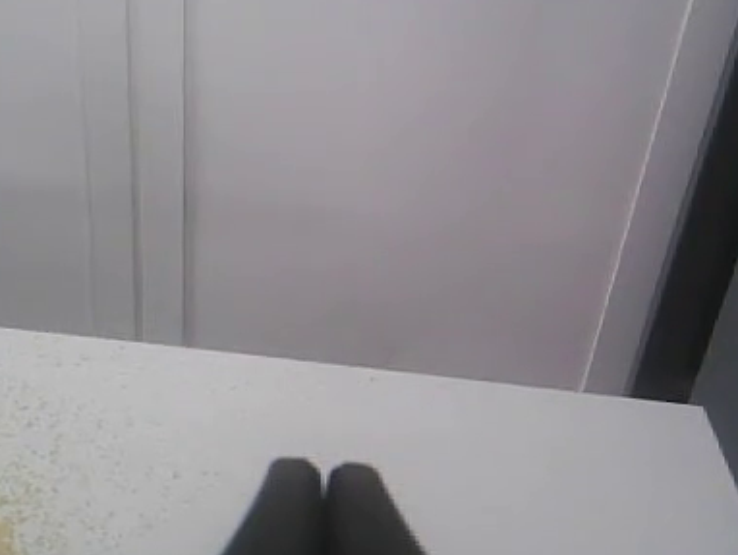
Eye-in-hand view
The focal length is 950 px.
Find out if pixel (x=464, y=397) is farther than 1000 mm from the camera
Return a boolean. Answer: false
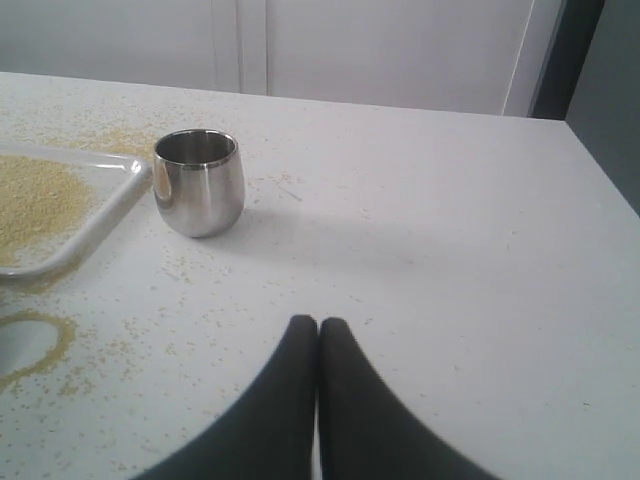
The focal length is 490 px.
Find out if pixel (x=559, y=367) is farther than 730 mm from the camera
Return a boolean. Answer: false
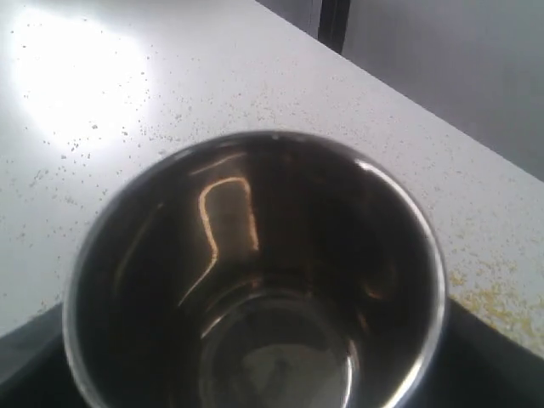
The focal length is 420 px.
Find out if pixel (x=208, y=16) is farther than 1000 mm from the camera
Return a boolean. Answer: false
